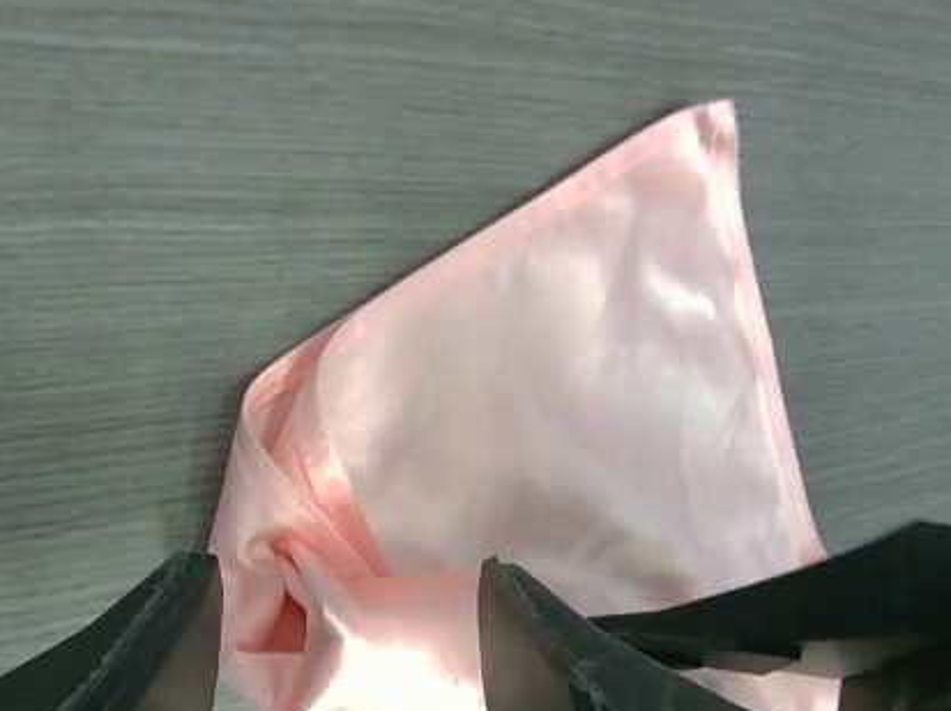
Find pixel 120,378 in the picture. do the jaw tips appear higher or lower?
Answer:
Lower.
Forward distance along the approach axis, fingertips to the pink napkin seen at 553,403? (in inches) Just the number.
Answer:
3.9
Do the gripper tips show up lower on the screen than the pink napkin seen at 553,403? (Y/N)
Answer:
Y.
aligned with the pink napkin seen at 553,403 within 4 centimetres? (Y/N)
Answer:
N.
